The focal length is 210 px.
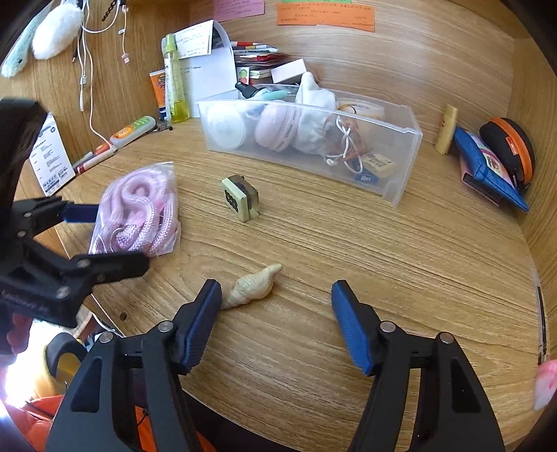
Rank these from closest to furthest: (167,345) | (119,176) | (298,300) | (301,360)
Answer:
(167,345), (301,360), (298,300), (119,176)

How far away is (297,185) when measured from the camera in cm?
21.0

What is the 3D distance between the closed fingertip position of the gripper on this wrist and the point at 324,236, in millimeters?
58

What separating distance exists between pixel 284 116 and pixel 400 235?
0.505 feet

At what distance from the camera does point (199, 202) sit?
192mm

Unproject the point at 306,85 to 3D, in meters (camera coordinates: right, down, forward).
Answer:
(0.037, -0.172, 0.209)

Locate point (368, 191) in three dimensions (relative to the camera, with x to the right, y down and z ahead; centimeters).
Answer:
(9.5, -4.1, 20.3)

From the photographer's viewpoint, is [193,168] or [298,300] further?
[193,168]

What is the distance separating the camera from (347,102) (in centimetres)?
23.6

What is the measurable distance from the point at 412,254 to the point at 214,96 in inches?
11.83

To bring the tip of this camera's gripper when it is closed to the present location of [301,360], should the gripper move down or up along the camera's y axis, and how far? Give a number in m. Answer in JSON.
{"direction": "down", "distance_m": 0.031}

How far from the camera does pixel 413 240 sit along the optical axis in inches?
6.16

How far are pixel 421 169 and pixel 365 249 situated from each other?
202mm

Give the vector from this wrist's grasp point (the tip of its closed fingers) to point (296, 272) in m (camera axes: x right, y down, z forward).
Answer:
(0.013, -0.009, 0.009)

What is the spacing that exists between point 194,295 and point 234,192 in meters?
0.08

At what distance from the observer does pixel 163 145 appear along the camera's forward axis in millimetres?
309

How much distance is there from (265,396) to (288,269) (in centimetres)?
8.2

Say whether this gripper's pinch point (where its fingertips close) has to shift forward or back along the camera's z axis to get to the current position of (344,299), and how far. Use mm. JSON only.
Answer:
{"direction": "back", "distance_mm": 31}

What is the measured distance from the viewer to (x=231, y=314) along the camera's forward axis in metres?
0.12

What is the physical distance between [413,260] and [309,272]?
8.5 cm

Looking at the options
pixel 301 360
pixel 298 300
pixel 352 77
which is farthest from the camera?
pixel 352 77

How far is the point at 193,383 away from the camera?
0.09 meters

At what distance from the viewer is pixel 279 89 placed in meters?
0.31

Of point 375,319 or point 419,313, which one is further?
point 419,313

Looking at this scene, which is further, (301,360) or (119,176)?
(119,176)

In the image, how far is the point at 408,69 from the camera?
10.53 inches

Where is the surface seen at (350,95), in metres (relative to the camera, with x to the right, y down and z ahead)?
(0.113, -0.204, 0.262)
